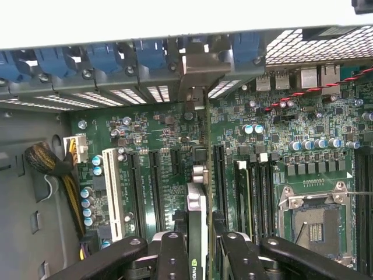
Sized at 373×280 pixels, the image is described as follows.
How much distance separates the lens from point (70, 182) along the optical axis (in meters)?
0.20

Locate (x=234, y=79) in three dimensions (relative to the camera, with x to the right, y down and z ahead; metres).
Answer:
(0.027, -0.034, 0.124)

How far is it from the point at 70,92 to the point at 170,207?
146mm

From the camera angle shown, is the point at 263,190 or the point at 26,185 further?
the point at 263,190

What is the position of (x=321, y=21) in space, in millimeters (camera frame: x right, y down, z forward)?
(42, -38, 70)

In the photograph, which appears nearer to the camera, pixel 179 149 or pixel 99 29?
pixel 99 29

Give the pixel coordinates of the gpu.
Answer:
(196,201)

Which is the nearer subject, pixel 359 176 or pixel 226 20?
pixel 226 20

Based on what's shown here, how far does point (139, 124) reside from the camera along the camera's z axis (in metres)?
0.22

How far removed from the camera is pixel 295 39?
0.421ft

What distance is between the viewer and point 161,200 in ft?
0.73

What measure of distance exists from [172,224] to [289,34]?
0.19 meters

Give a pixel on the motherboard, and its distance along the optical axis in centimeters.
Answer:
[145,128], 21.8 centimeters

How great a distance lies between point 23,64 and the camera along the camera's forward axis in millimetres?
98

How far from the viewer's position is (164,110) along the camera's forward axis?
218 millimetres

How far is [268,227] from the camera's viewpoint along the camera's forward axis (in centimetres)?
22.9

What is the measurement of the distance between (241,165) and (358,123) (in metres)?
0.13

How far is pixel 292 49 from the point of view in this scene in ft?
0.48

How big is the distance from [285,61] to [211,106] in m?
0.07
